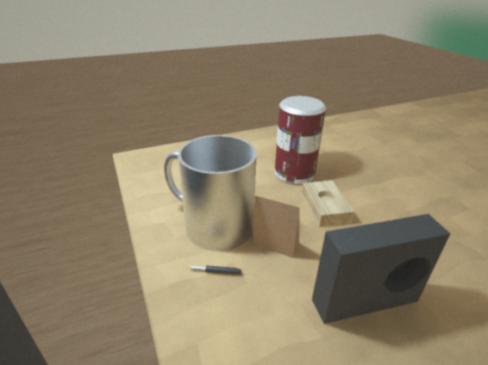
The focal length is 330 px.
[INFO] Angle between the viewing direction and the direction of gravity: 56°
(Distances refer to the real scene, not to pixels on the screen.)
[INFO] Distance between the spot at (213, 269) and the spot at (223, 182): 0.10 metres
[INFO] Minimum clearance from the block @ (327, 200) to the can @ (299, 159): 0.02 metres
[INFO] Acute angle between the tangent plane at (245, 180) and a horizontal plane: 90°
